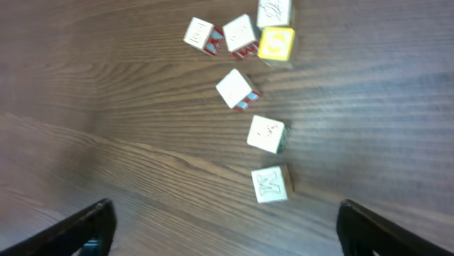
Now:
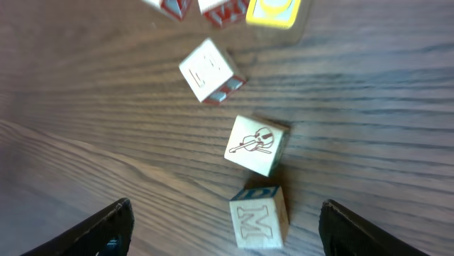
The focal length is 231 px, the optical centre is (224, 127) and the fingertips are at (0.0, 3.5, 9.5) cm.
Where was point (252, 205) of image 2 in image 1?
[266, 171]
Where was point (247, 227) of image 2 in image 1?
[263, 187]
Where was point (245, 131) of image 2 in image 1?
[259, 125]
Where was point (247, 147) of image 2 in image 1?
[261, 135]
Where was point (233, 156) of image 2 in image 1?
[253, 141]
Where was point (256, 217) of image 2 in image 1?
[269, 180]
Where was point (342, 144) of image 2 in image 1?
[325, 132]
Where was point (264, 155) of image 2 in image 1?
[273, 138]
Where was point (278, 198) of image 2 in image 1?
[283, 168]
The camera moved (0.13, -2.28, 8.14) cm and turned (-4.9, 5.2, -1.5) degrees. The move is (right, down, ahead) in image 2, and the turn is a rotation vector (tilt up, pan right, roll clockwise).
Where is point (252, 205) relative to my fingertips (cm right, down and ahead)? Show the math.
Match in image 1: (266, 171)
Lens distortion: small
Without the rotation = (266, 171) rotated by (4.9, -5.2, 1.5) degrees = (243, 151)
Disparity in y = 151 − 205 = -54 px
Pixels from centre = 151 − 127 = 24 px
Depth = (focal length × move down − pixels from centre × move ahead) ÷ disparity = (231 × (-2.28) − 24 × 8.14) ÷ (-54) = (-526.68 − 195.36) ÷ (-54) = -722.04 ÷ (-54) = 13.4 cm
Right of the camera = (x − centre x) × depth ÷ focal length = (252 − 224) × 13.4 ÷ 231 = 1.6 cm
Down from the camera = (y − centre y) × depth ÷ focal length = (205 − 127) × 13.4 ÷ 231 = 4.5 cm
Offset = (right, down, depth) − fingertips = (1.6, 4.5, 13.4) − (0.0, 3.5, 9.5) = (1.6, 1.0, 3.9) cm
Would the fingertips close on that exact spot? no
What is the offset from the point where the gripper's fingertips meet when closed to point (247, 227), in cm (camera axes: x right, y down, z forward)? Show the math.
Match in image 1: (263, 187)
Lens distortion: small
Without the rotation = (263, 187) rotated by (4.9, -5.2, 1.5) degrees = (240, 166)
Disparity in y = 166 − 227 = -61 px
Pixels from centre = 166 − 127 = 39 px
Depth = (focal length × move down − pixels from centre × move ahead) ÷ disparity = (231 × (-2.28) − 39 × 8.14) ÷ (-61) = (-526.68 − 317.46) ÷ (-61) = -844.14 ÷ (-61) = 13.8 cm
Right of the camera = (x − centre x) × depth ÷ focal length = (247 − 224) × 13.8 ÷ 231 = 1.4 cm
Down from the camera = (y − centre y) × depth ÷ focal length = (227 − 127) × 13.8 ÷ 231 = 6.0 cm
Offset = (right, down, depth) − fingertips = (1.4, 6.0, 13.8) − (0.0, 3.5, 9.5) = (1.4, 2.5, 4.3) cm
Would the fingertips close on that exact spot? no
